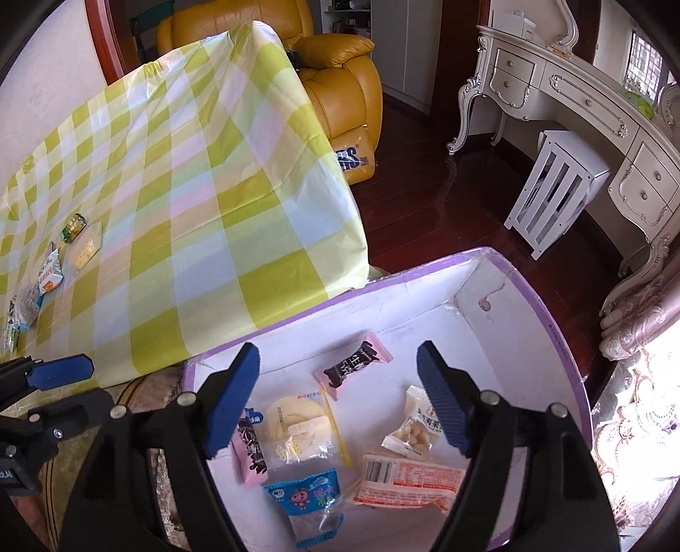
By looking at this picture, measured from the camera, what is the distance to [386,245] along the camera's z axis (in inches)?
37.39

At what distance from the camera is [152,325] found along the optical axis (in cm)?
17.0

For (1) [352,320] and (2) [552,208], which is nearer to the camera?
(1) [352,320]

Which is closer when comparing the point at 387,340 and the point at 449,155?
the point at 387,340

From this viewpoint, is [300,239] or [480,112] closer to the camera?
[300,239]

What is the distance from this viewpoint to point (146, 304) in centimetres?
18.0

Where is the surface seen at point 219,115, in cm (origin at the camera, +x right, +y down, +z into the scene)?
(-16.1, -22.2, 27.5)

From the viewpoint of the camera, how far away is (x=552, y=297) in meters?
0.794

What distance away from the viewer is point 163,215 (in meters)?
0.234

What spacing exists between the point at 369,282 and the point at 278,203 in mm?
107

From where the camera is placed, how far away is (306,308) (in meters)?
0.187

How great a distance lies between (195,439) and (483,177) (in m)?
1.494

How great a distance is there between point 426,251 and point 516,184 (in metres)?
0.821

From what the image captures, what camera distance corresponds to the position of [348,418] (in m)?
0.251

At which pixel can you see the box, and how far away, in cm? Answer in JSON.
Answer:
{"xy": [531, 293], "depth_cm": 19.4}

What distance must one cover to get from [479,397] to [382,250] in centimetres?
88.7

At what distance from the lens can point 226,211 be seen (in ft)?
0.741

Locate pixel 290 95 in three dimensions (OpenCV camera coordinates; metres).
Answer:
(-0.044, -0.170, 0.195)
